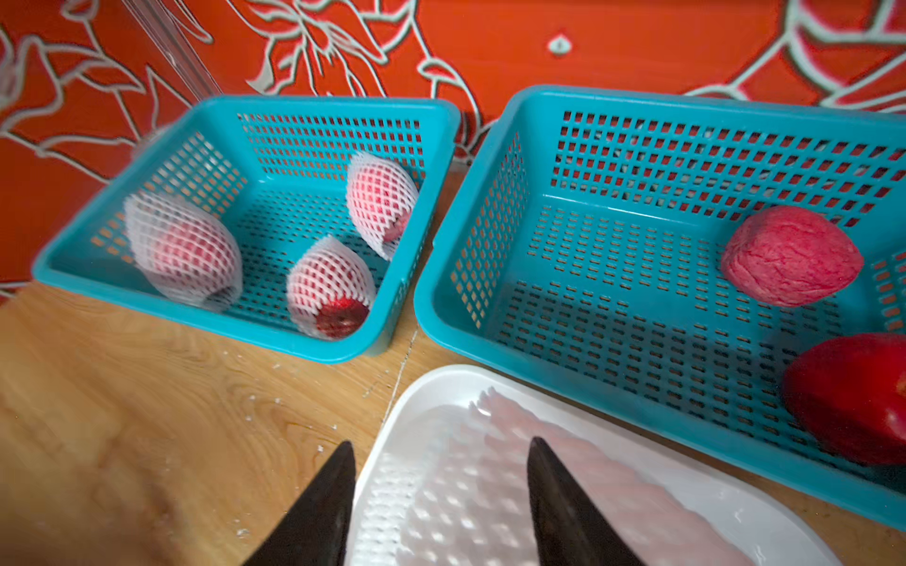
The in-plane displacement between the gripper axis and the shallow white plastic tray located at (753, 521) amounts to 168 millimeters to the right and 101 millimeters down.
For the fingertips to be even with the shallow white plastic tray, the arm must advance 37 millimeters.
